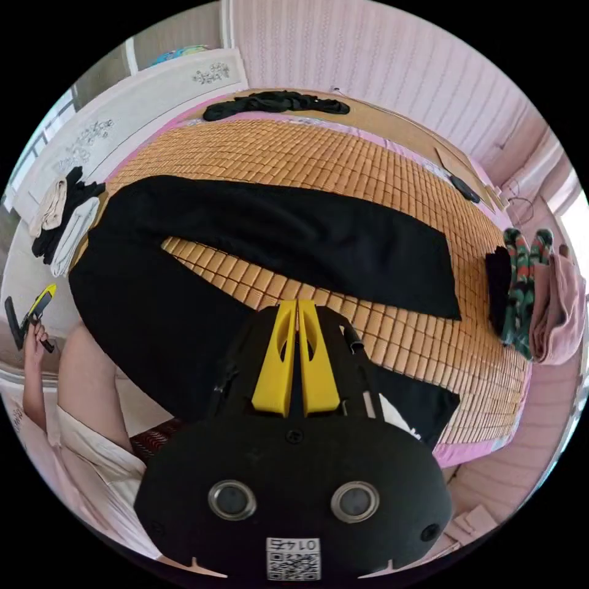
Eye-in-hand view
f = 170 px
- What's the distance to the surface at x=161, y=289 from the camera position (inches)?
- 10.4 inches
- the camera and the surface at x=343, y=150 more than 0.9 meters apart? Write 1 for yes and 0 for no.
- 0
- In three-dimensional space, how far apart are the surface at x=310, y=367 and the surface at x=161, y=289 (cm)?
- 31.7 centimeters
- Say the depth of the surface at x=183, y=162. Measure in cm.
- 38.2 centimeters
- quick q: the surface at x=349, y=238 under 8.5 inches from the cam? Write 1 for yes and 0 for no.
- 0
